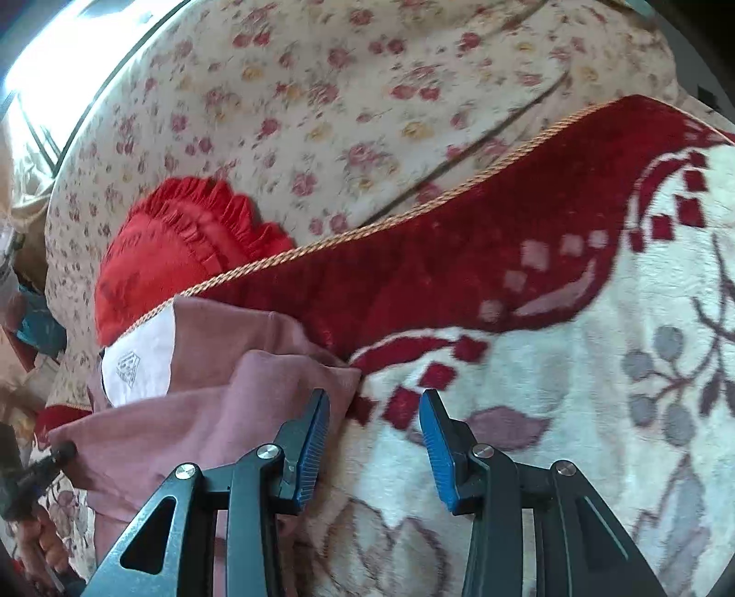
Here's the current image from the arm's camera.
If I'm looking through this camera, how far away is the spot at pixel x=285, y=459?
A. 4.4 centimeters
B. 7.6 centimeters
B
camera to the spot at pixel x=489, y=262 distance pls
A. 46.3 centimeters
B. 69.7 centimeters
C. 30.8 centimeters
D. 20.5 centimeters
D
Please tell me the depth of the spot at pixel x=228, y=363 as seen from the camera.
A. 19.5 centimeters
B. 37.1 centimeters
A
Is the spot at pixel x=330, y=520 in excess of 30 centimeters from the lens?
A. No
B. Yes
A
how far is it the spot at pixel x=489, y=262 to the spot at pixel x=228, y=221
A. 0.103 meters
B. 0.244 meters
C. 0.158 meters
B
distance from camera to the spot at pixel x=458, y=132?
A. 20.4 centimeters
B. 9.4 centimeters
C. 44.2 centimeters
A
